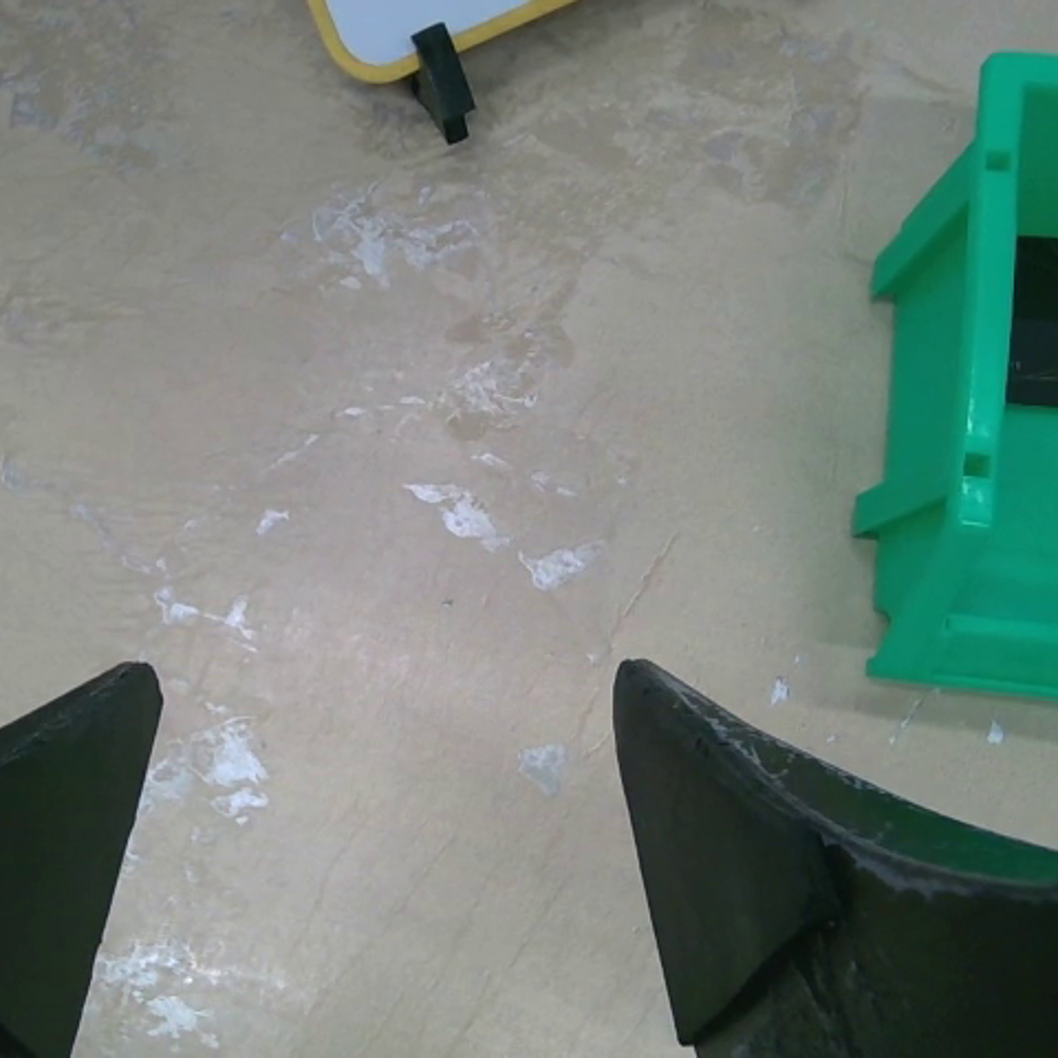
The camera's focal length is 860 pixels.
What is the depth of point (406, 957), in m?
0.291
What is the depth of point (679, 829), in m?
0.110
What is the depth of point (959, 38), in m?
0.330
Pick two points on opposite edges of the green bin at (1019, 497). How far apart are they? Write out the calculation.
True span ≈ 18.4 cm
Edge pixels: (988, 60), (988, 688)
Apparent span = 688 - 60 = 628 px
